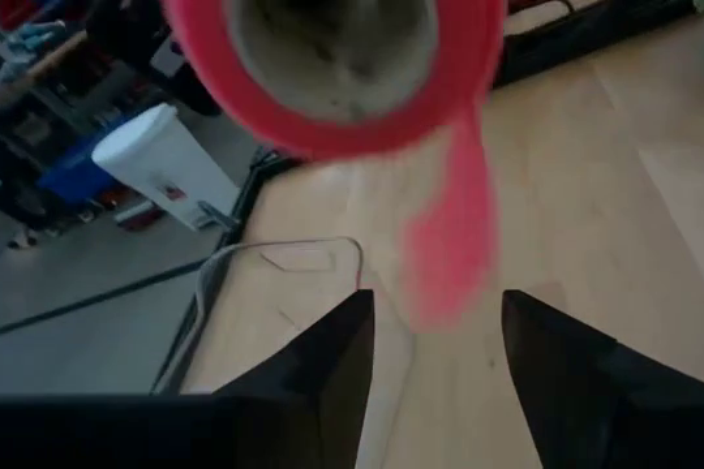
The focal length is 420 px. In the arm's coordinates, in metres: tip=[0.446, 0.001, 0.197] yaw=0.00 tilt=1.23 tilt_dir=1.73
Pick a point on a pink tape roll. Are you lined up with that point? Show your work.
Pink tape roll: pixel (417, 112)
Going straight down, the gripper lands at: (440, 311)
Error right in the picture ≈ 0.017 m (measured in the arm's xy plane; from this camera angle, the point appears left of the landing spot)
Error up in the picture ≈ -0.002 m
Picture right, in the arm's axes = (cos(yaw), sin(yaw)) = (cos(0.00), sin(0.00)) = (1.000, 0.000)
Picture up, in the arm's axes = (-sin(yaw), cos(yaw)) = (0.000, 1.000)
Move = error right · picture right + error up · picture up = 0.017 · (1.000, 0.000) + (-0.002) · (0.000, 1.000) = (0.017, -0.002) m
New position = tip + move = (0.446, 0.001) + (0.017, -0.002) = (0.463, -0.001) m
Length of the move = √(0.017² + (-0.002)²) = 0.017 m
Lined up (within 0.02 m)? 0.017 < 0.02, so yes
